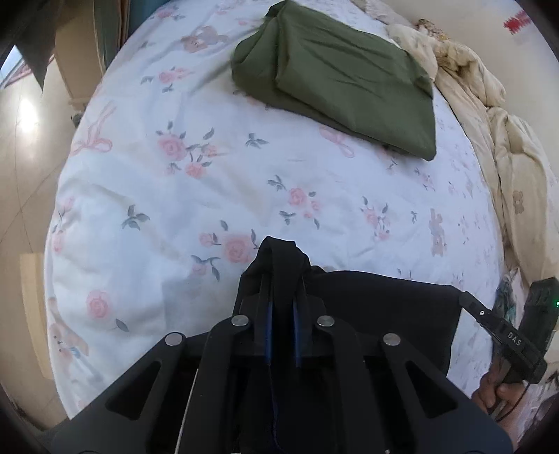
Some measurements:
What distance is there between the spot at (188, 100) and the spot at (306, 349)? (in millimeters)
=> 206 mm
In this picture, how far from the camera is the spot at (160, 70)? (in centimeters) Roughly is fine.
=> 15 cm
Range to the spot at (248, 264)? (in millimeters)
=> 150 mm
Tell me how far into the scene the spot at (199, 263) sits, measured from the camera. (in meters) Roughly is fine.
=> 0.14 m
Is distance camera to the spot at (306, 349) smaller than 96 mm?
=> Yes
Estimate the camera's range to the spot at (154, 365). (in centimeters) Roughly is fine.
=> 5 cm
